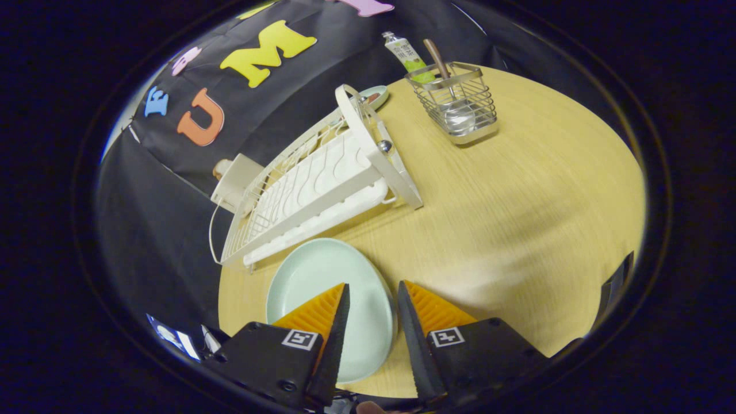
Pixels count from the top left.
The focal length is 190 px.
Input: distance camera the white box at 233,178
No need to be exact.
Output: Approximately 18 in.
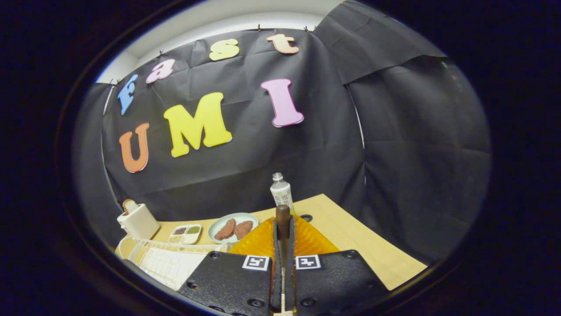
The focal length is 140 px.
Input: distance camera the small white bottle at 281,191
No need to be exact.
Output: Approximately 15 in.
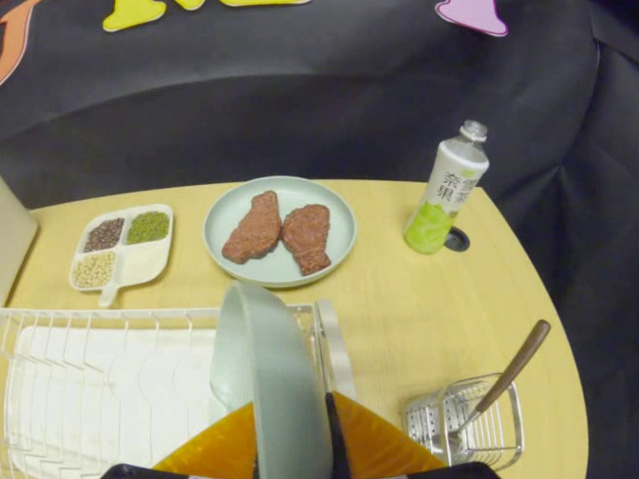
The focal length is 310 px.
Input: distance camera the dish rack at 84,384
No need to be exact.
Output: Approximately 9 in.
